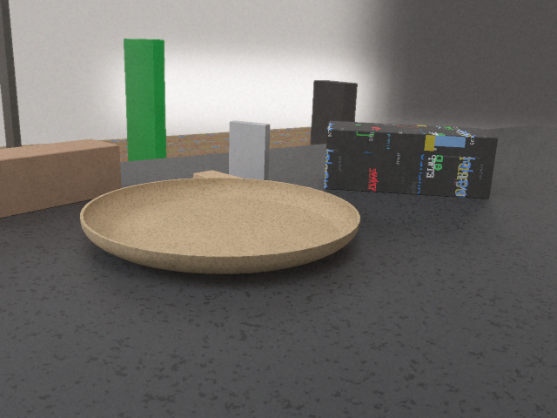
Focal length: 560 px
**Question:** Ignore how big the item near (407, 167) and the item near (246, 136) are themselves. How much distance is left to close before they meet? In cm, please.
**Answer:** 5.8 cm.

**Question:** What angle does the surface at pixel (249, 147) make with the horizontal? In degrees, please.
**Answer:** 90 degrees.

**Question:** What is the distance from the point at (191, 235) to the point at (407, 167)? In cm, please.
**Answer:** 25.6 cm.

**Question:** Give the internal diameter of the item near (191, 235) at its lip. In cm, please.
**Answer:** 20.0 cm.

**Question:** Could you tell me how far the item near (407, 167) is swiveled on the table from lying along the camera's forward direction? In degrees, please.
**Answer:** 84 degrees.

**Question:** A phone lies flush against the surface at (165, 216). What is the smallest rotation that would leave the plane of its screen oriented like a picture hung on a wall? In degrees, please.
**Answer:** 90 degrees.

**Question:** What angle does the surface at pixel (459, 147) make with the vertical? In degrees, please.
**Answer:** 0 degrees.

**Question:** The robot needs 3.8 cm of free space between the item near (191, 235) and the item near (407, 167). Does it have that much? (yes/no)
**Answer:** Yes.

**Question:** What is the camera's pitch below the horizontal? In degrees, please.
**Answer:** 16 degrees.

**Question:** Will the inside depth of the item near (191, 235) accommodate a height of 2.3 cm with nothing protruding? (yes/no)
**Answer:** No.

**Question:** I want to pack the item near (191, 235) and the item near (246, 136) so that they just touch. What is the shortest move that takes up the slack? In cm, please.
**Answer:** 5.3 cm.

